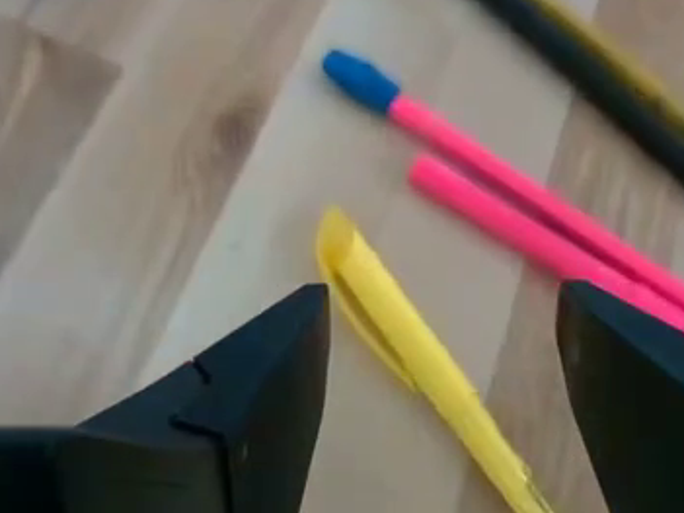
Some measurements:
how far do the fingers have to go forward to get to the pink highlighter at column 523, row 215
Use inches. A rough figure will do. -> ~3 in.
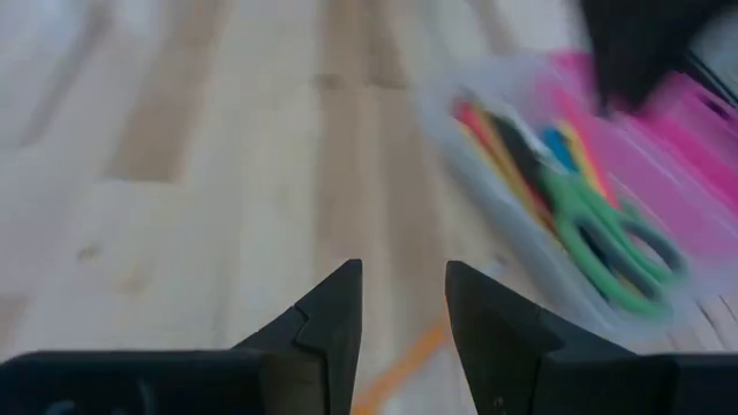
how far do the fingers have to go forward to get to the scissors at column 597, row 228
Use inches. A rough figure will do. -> ~4 in.
